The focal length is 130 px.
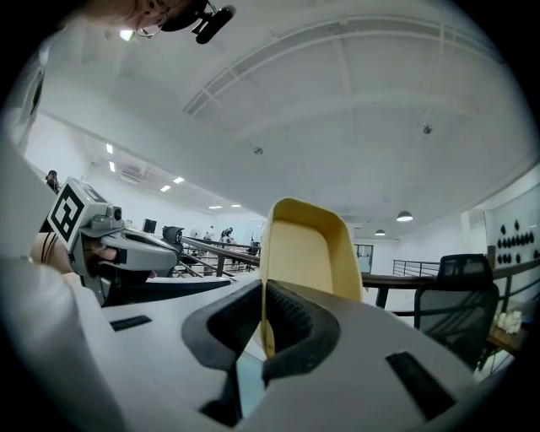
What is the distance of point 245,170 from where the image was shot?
3241 mm

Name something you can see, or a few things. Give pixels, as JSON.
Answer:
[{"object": "container", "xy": [308, 245]}]

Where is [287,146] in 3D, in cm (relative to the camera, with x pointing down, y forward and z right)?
(-167.1, 276.1, 44.7)

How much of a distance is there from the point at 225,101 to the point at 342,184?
385.0 centimetres

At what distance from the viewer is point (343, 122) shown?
193.7 centimetres

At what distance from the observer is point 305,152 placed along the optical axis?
2868mm

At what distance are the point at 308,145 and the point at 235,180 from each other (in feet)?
6.428

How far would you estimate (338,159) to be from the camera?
112.93 inches

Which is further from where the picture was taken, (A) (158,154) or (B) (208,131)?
(B) (208,131)

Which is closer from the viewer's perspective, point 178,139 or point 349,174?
point 178,139

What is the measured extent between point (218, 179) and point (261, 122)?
5.046ft

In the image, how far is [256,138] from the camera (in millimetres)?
2639

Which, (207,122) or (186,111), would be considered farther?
(207,122)

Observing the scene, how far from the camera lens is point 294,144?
2695mm

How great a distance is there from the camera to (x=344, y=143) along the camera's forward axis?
2.395 m

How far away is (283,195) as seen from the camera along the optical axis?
4642 mm

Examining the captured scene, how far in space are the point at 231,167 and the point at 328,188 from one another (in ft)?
10.424

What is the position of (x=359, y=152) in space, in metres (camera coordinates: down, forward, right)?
(-1.552, 2.466, 2.188)
